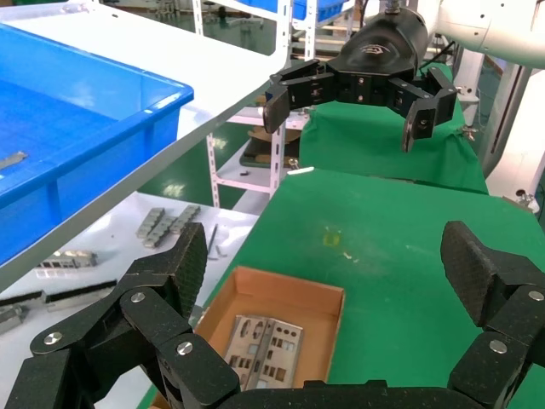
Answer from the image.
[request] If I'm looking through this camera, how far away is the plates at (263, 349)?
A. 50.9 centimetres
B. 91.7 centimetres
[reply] A
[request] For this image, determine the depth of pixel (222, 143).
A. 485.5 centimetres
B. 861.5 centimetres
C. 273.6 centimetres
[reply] C
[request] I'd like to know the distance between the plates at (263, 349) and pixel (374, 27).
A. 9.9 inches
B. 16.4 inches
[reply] B
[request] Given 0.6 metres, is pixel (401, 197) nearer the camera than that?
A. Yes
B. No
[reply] B
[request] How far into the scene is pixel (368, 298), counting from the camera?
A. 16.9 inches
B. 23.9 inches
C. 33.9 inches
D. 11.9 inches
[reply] B
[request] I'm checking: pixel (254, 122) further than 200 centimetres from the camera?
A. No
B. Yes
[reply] A
